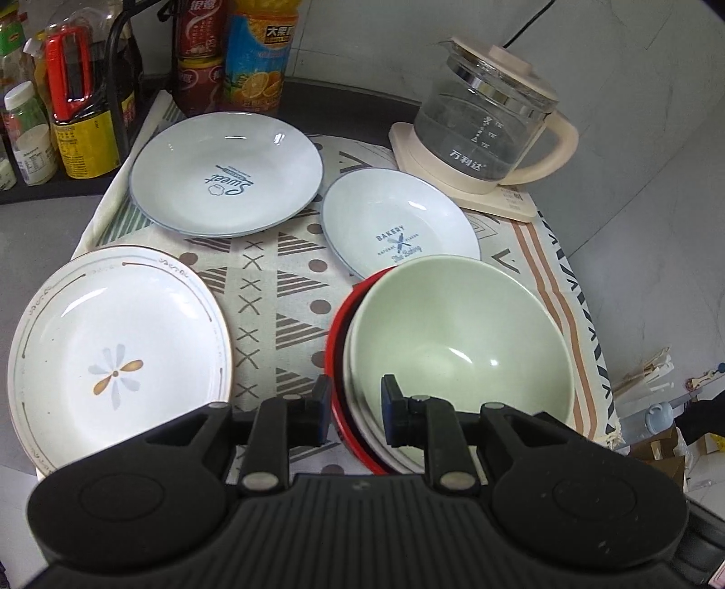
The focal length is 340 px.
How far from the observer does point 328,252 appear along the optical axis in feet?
1.036

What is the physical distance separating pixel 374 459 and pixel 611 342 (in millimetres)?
985

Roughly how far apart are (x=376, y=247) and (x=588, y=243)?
35.94 inches

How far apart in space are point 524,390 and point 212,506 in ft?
0.698

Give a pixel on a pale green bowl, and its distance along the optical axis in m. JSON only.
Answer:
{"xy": [458, 345], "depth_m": 0.240}

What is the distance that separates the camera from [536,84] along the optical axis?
0.273 metres

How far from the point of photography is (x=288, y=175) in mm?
337

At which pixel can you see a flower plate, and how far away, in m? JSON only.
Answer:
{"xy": [118, 354], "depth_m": 0.207}

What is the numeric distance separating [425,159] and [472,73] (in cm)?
12.6

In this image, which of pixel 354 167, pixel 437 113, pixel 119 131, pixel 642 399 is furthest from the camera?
pixel 642 399

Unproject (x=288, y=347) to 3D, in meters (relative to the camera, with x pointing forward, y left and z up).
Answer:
(0.258, 0.056, -0.035)

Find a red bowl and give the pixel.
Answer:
(338,335)

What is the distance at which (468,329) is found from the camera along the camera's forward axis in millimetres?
235

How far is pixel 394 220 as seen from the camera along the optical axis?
1.163 feet

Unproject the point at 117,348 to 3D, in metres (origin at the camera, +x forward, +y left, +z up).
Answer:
(0.208, 0.186, -0.035)

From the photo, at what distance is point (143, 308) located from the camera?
22.5 centimetres

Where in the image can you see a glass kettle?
[490,118]

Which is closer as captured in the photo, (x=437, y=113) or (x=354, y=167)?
(x=437, y=113)

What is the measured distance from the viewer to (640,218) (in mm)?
689

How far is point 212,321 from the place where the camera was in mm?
225

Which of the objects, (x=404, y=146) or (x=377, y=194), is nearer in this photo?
(x=377, y=194)
